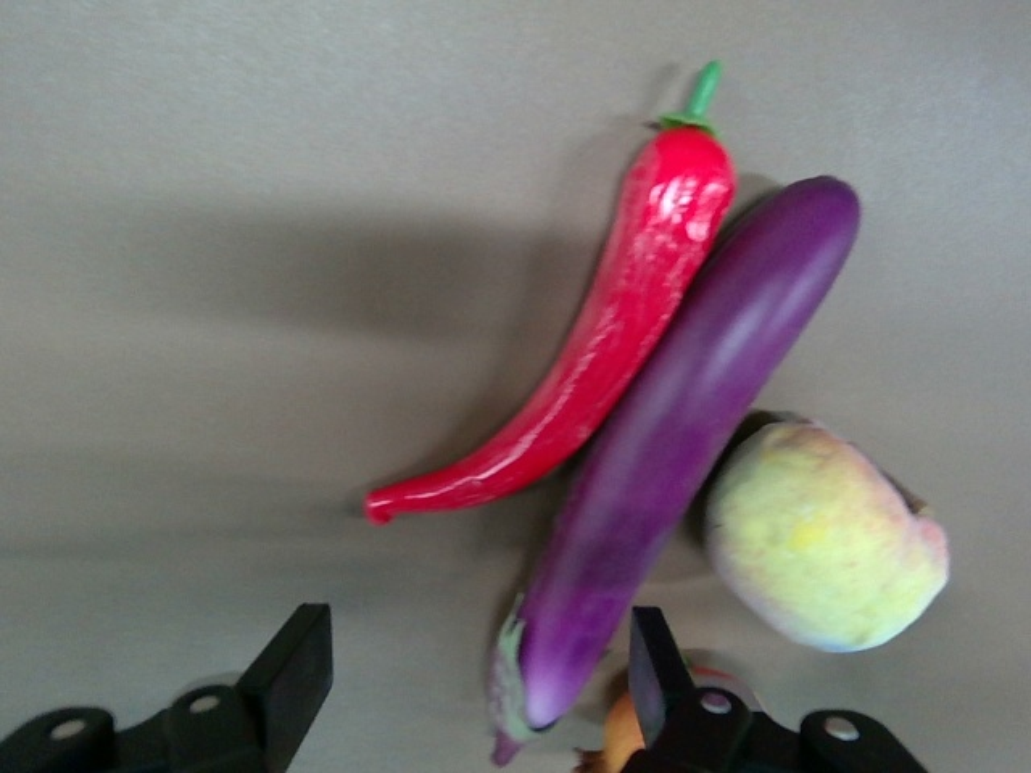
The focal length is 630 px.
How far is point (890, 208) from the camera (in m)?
0.22
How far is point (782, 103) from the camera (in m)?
0.19
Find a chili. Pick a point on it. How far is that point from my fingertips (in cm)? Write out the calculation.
Where the fingertips would meet: pixel (481, 629), depth ≈ 16.4 cm
Chili: pixel (604, 355), depth ≈ 18.6 cm
Ahead = object depth - fingertip depth = 18.6 - 16.4 = 2.2 cm
Right of the fingertips ≈ 3.5 cm
Down from the fingertips ≈ -7.4 cm
Straight-line distance = sqrt(ahead^2 + right^2 + down^2) = sqrt(2.2^2 + 3.5^2 + (-7.4)^2) = 8.5 cm
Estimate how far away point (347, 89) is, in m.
0.17
